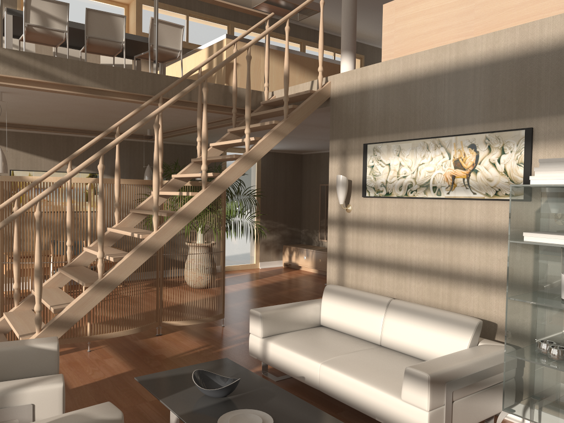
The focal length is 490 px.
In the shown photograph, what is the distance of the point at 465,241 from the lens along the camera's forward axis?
3.66 meters

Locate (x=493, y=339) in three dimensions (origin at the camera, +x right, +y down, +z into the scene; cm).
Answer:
(151, 91, 348)

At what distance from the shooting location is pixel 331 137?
4.83 metres

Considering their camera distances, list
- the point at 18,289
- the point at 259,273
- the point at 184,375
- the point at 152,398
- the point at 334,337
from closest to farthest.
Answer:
1. the point at 184,375
2. the point at 152,398
3. the point at 334,337
4. the point at 18,289
5. the point at 259,273

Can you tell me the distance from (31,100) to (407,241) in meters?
4.18

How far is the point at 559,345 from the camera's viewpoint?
2862 millimetres

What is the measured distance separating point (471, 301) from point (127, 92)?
11.8 feet

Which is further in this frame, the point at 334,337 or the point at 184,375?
the point at 334,337

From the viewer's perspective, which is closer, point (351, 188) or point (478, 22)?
point (478, 22)

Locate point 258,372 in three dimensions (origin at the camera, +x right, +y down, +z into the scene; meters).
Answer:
(-0.20, 1.37, 4.17)

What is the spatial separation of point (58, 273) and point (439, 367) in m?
3.26

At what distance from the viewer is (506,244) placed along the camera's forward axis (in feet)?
11.2

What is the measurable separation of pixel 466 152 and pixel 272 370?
7.84 ft

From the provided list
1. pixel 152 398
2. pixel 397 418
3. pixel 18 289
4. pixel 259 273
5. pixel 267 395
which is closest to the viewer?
pixel 397 418

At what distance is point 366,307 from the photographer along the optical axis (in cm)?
384

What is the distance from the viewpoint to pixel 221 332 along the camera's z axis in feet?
17.4

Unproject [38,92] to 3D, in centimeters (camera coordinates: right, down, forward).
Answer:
(-241, -117, 482)

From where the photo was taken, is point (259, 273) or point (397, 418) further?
point (259, 273)

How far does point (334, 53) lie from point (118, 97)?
23.5 feet

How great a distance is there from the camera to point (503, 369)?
2771 millimetres

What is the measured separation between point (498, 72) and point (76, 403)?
3.81 m

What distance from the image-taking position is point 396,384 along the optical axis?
293cm

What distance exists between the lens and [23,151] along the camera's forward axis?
7294mm
